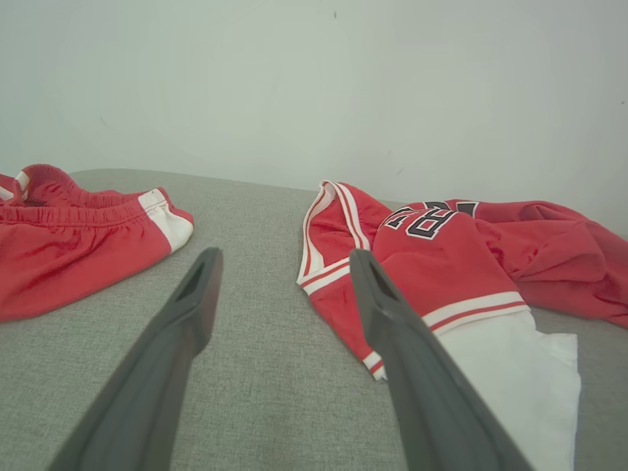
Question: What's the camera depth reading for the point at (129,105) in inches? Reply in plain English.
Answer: The point at (129,105) sits about 21.4 in away.

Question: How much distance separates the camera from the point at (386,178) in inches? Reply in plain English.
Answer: 26.0 in, roughly.

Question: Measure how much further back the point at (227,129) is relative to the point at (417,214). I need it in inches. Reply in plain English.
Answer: 10.1 in farther.

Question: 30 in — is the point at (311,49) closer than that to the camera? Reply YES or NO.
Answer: YES

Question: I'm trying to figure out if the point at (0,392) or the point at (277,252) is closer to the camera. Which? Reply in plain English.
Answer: The point at (0,392) is closer to the camera.

